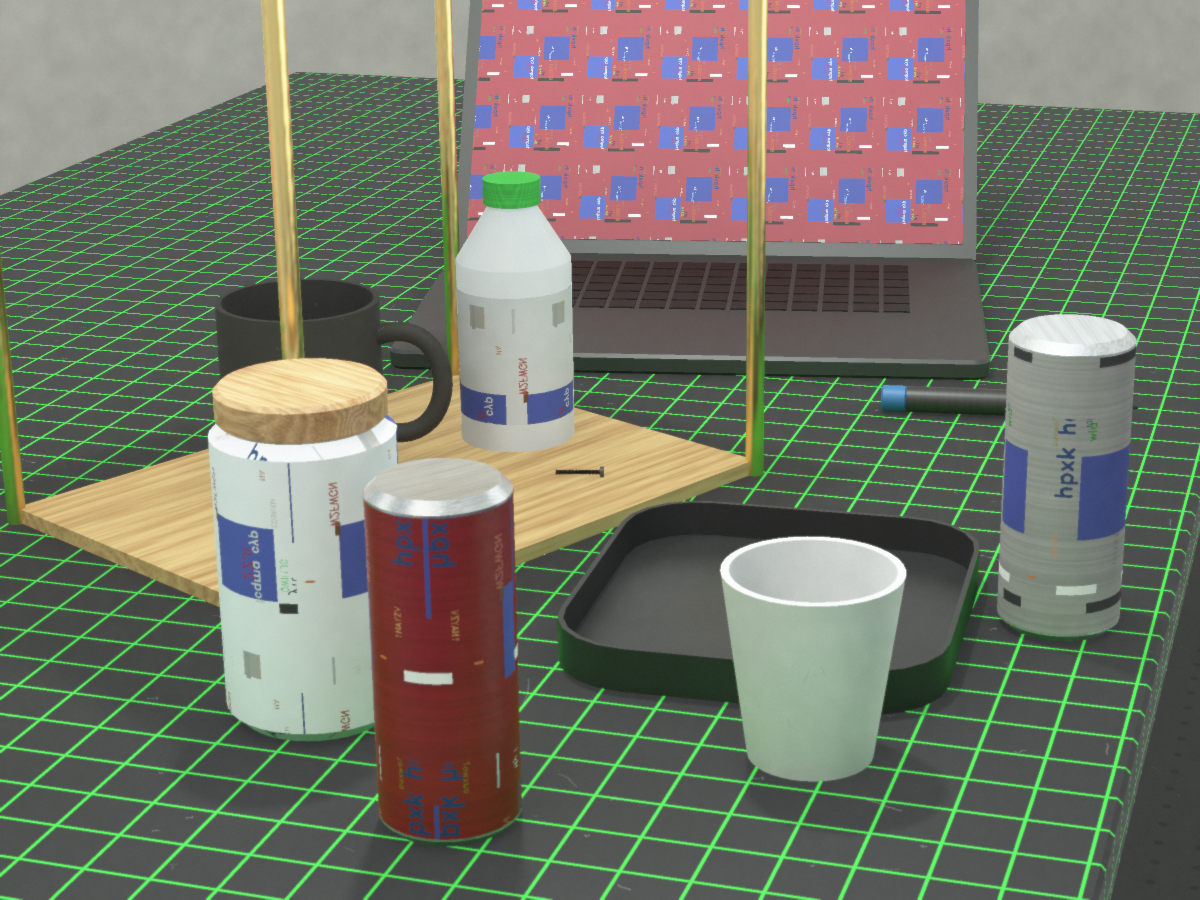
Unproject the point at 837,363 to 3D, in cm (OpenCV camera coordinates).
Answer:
(13.8, -5.0, 140.1)

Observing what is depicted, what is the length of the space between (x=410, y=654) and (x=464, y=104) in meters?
0.885

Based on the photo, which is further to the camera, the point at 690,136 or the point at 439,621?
the point at 690,136

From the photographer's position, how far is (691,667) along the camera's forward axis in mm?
988

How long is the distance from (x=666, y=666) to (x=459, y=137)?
1.143m

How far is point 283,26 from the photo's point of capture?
0.960 m

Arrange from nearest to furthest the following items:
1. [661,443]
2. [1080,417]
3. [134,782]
[134,782] < [1080,417] < [661,443]

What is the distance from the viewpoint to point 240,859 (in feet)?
2.854

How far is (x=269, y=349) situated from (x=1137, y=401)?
49.6cm

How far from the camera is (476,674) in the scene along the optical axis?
0.853m

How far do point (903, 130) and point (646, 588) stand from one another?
0.637 m

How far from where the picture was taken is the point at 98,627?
1.072m

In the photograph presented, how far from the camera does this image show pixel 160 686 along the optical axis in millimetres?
1012

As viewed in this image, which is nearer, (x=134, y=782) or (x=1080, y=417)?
(x=134, y=782)

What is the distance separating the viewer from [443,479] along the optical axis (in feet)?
2.800

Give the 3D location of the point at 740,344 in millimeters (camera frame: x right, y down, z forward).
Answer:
(83, -63, 1430)

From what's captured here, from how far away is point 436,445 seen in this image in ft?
4.192
